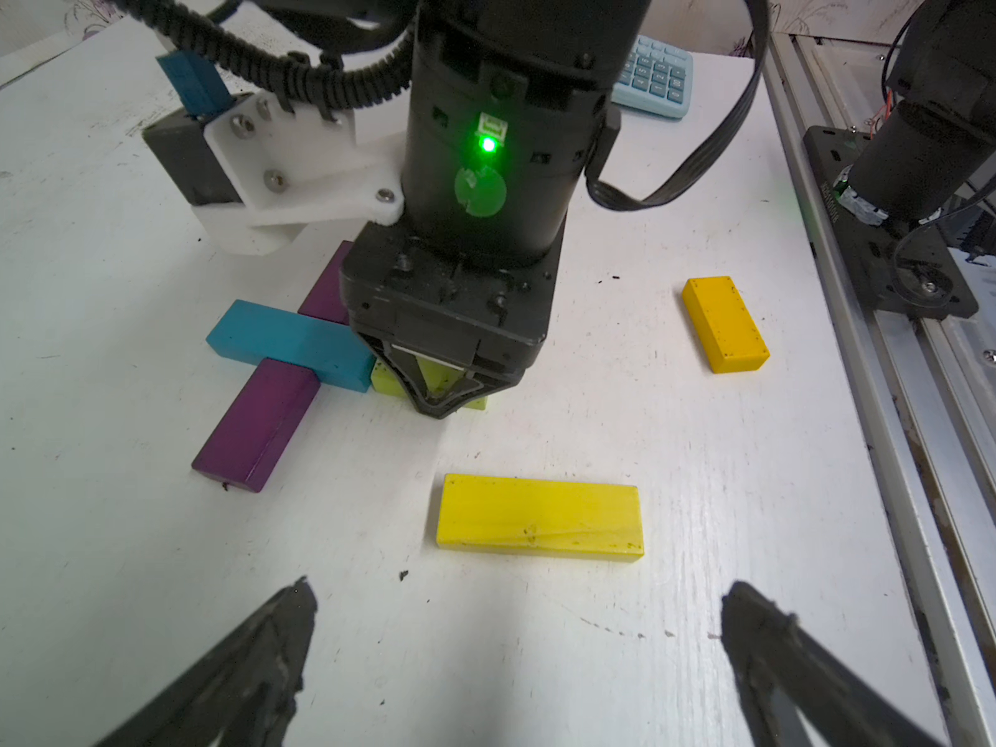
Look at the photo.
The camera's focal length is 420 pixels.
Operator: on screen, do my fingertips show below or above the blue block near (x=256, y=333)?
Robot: In the photo, the fingertips are below the blue block near (x=256, y=333).
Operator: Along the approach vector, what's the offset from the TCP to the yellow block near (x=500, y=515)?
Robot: Around 7.6 cm to go.
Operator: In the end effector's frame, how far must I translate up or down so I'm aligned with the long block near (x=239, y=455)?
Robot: You'd move 3.3 cm down.
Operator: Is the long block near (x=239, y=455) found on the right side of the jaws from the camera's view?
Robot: No.
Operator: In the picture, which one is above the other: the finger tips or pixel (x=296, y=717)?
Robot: In the picture, the finger tips are above pixel (x=296, y=717).
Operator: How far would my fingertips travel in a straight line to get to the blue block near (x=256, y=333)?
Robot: I estimate 20.7 cm.
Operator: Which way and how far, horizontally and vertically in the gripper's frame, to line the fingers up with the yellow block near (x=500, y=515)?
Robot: Shift 0.7 cm left and 5.0 cm down.
